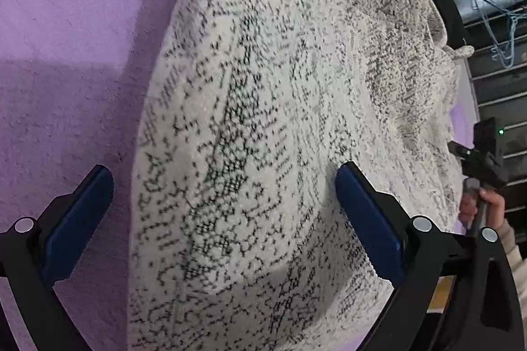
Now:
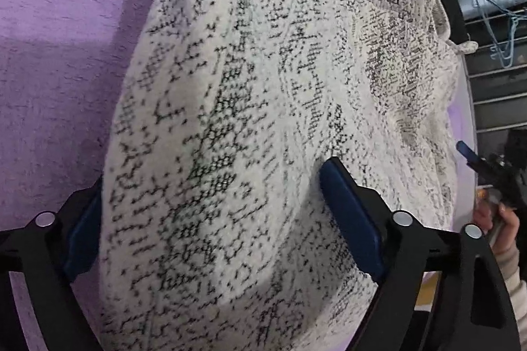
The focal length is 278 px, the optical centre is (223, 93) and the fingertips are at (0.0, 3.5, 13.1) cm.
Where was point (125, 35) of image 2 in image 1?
[140, 58]
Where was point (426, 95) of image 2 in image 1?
[425, 100]
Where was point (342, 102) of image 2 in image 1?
[346, 112]
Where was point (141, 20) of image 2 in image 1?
[155, 45]
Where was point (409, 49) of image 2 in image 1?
[406, 58]
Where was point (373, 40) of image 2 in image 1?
[371, 52]
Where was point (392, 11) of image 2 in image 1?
[388, 22]
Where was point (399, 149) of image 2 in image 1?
[400, 154]
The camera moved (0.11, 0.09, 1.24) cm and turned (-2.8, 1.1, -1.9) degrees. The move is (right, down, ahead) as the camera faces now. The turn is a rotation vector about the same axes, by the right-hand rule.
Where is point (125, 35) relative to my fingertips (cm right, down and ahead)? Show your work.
In image 1: (140, 58)
Lens distortion: too large to triangulate
Depth ~ 11.8 cm
Right of the camera ~ -4.4 cm
Down from the camera ~ -2.6 cm
Offset = (right, down, depth) - fingertips = (-4.4, -2.6, 11.8) - (0.0, 3.5, 13.1) = (-4.4, -6.1, -1.3) cm
If I closed now, would that point be between the fingertips? no
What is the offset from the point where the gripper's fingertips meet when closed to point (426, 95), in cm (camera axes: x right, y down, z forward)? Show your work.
In image 1: (425, 100)
Lens distortion: too large to triangulate
Depth ~ 19.0 cm
Right of the camera ~ 17.3 cm
Down from the camera ~ 0.2 cm
Offset = (right, down, depth) - fingertips = (17.3, 0.2, 19.0) - (0.0, 3.5, 13.1) = (17.3, -3.3, 5.9) cm
If I closed now, would that point be between the fingertips? no
